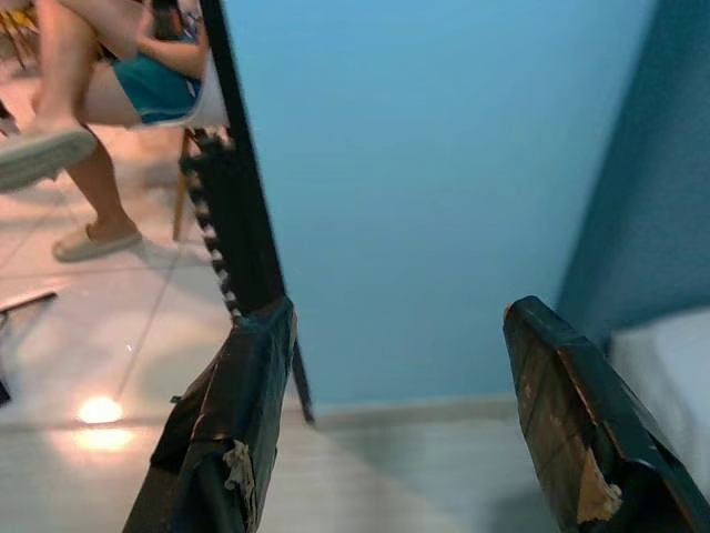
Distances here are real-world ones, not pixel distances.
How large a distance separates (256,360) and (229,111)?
0.482m

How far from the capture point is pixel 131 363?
3.521 feet

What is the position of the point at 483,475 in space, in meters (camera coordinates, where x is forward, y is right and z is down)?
(0.842, 0.241, 0.405)

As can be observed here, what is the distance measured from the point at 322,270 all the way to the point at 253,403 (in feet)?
1.934

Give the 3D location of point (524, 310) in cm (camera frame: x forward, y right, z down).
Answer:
(10.0, 3.8, 1.1)

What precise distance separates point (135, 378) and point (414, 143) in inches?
34.44

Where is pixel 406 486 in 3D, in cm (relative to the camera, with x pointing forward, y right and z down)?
(83.6, 9.6, 42.3)

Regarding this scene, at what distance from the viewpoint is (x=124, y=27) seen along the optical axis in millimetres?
1102

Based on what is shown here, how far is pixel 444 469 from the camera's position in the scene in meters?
0.855

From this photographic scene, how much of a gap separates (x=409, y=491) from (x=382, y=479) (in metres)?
0.055

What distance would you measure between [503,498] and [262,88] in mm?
794

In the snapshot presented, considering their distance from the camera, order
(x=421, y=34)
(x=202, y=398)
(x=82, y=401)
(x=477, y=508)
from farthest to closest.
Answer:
(x=82, y=401) → (x=477, y=508) → (x=421, y=34) → (x=202, y=398)

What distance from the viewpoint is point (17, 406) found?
99.2 cm

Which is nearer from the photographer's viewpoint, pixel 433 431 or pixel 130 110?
pixel 433 431

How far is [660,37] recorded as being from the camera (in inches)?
17.65

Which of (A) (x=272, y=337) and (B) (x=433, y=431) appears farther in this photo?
(B) (x=433, y=431)

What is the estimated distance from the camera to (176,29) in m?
1.128

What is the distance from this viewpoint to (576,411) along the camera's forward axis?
69mm

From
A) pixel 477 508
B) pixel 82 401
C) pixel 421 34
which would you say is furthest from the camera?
pixel 82 401

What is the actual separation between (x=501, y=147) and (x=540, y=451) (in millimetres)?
511

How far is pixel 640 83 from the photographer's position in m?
0.483

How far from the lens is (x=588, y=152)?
21.78 inches

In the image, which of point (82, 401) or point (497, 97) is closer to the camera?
point (497, 97)
